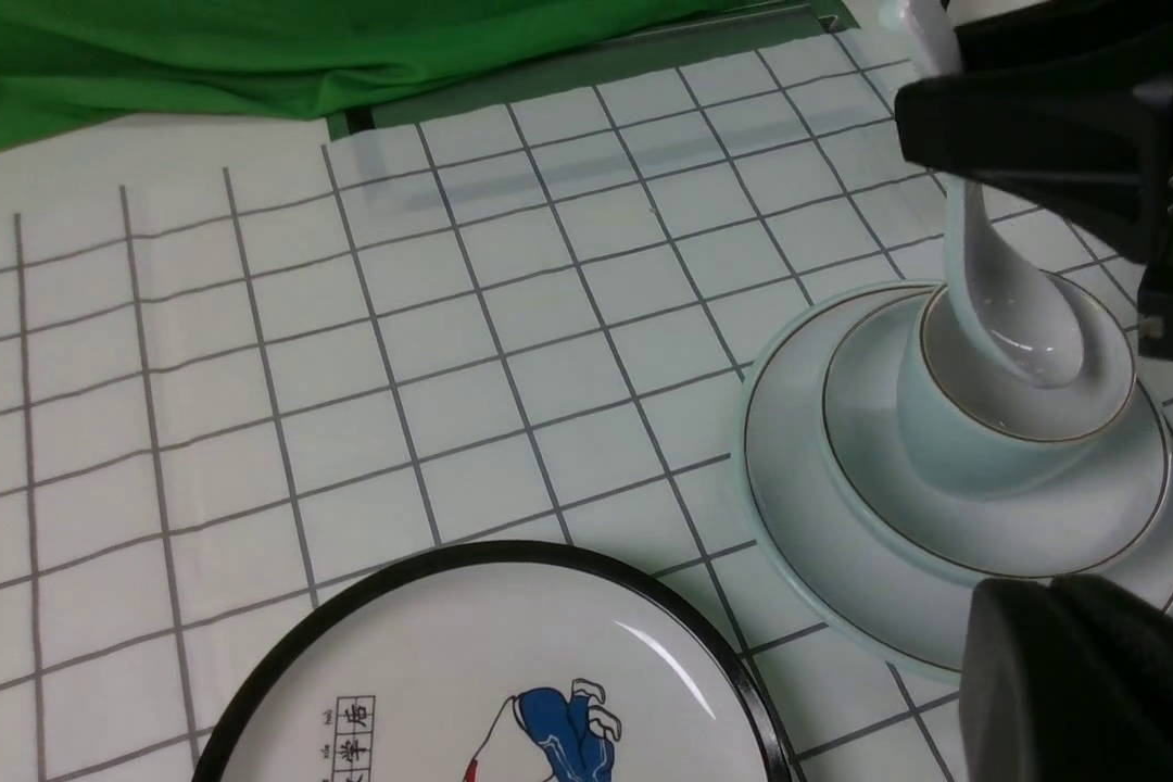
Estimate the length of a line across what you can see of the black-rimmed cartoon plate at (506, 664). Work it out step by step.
Real size ≈ 15.9 cm
Edges: (261, 661), (739, 661)
Size in pixels = 739 - 261 = 478 px
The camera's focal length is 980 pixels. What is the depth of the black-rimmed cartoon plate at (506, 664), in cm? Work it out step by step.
Depth = focal length × real size / size in pixels = 980 × 15.9 / 478 = 32.6 cm
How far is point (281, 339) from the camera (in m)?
0.425
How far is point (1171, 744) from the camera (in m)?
0.087
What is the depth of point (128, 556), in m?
0.367
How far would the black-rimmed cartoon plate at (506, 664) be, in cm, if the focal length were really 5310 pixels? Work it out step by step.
Depth = focal length × real size / size in pixels = 5310 × 15.9 / 478 = 176.6 cm
